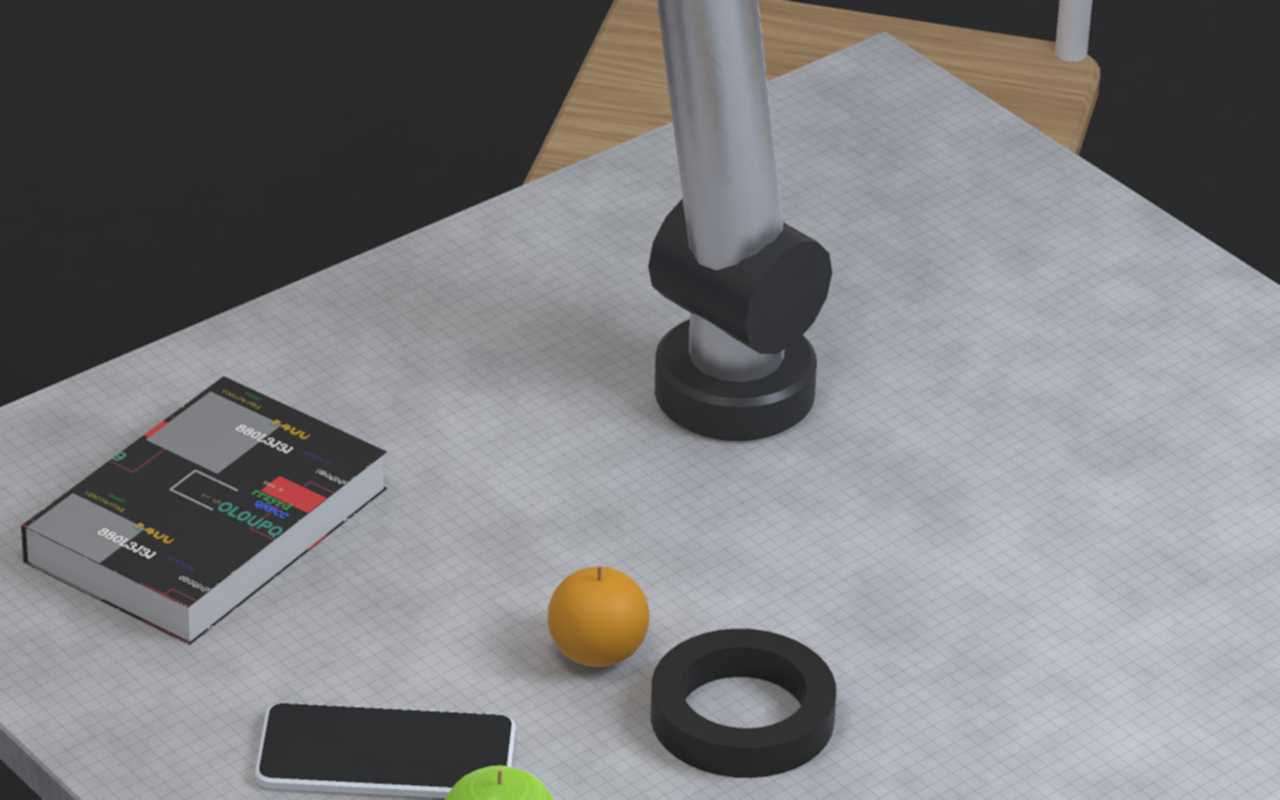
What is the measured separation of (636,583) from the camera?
2874 millimetres

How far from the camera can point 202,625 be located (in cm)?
289.8

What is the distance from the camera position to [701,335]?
306.0cm

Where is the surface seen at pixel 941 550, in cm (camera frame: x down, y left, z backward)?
(9.6, -19.2, -298.6)

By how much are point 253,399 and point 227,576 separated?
0.603 ft

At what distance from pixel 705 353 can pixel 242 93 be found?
189.0 cm

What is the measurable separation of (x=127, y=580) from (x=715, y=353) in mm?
425

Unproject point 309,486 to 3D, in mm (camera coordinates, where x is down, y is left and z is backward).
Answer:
(55, 210, -2973)

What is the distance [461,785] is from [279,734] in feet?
0.522

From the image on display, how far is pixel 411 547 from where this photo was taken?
297.5cm

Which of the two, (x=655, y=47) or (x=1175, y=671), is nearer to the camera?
(x=1175, y=671)

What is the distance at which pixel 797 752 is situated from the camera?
2804mm

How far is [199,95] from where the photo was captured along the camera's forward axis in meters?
4.869

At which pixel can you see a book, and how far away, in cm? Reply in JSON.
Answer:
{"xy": [204, 509], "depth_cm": 295.1}

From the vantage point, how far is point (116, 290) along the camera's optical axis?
4.584 metres

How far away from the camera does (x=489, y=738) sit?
2815mm

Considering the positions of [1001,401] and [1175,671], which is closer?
[1175,671]

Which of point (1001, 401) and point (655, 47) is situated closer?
point (1001, 401)
